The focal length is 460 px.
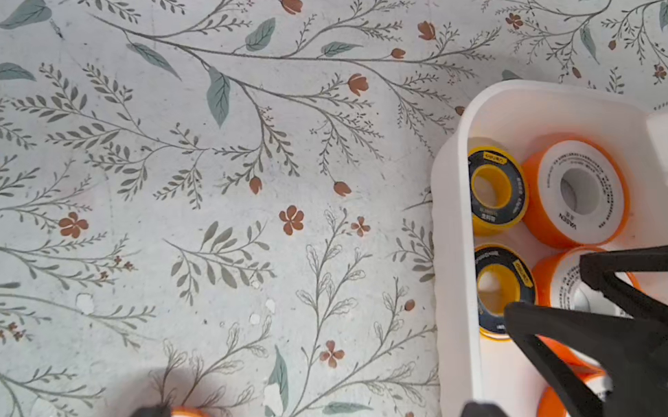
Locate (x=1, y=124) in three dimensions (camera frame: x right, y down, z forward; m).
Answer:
(-0.193, -0.047, 0.264)

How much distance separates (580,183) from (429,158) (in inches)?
4.15

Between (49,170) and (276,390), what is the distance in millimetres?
176

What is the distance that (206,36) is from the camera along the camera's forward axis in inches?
11.86

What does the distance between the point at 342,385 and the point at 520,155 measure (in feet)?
0.635

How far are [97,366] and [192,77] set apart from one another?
0.167 m

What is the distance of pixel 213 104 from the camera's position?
293 mm

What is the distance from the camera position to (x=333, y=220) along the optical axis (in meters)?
0.297

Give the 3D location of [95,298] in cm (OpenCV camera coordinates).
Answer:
(-13.1, 4.5, 25.8)

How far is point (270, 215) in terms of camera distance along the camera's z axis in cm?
28.8

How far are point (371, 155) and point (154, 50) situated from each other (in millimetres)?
156

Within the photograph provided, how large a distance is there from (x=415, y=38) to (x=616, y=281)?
0.200 metres

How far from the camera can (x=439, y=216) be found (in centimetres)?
29.0

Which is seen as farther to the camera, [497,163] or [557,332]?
[497,163]

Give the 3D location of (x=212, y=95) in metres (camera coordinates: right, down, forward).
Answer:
(-0.079, -0.070, 0.294)

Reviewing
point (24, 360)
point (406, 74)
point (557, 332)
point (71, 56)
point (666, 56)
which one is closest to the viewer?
point (557, 332)

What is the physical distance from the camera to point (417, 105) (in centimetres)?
32.6

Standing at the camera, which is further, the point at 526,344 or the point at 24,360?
the point at 24,360

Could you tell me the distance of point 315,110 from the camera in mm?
308

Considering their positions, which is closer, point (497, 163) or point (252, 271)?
point (252, 271)

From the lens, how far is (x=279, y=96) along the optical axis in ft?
1.000

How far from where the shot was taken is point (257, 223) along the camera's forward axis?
285mm

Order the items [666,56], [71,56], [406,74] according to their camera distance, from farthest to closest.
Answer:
[666,56] → [406,74] → [71,56]
